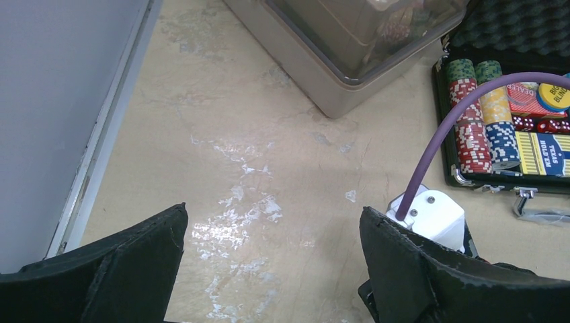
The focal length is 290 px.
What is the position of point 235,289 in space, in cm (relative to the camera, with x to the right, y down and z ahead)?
(-6.6, 15.2, 35.1)

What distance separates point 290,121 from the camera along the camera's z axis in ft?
1.404

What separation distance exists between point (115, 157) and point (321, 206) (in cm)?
28.9

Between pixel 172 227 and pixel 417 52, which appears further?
pixel 417 52

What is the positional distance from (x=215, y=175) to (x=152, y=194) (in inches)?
3.36

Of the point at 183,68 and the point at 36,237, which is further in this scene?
the point at 183,68

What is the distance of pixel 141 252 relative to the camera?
3.87 inches

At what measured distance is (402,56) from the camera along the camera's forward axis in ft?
1.111

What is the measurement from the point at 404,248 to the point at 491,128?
0.405 metres

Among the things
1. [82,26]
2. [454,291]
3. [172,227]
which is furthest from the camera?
[82,26]

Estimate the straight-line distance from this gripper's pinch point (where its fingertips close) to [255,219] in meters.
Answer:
0.239

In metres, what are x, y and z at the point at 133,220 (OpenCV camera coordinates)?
(-0.201, 0.072, 0.368)

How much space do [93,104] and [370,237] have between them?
0.477m

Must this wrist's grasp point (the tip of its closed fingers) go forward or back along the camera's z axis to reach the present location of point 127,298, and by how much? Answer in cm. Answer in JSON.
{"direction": "back", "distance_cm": 5.9}

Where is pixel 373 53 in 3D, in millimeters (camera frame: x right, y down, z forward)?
(90, -118, 308)

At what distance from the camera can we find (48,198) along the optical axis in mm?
378

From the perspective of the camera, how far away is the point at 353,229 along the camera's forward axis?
384 mm

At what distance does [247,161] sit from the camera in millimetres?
404

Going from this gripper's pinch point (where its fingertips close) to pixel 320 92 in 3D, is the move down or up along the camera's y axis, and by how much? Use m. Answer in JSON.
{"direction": "up", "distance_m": 0.119}

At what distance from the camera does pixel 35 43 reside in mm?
333

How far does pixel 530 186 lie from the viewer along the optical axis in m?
0.383

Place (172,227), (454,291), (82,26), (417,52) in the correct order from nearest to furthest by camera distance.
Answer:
1. (454,291)
2. (172,227)
3. (417,52)
4. (82,26)

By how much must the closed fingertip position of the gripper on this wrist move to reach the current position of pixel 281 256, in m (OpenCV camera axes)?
(-0.002, 0.093, 0.219)

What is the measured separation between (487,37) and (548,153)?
0.190m

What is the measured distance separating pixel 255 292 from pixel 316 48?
0.973 ft

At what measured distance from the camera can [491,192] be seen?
0.409m
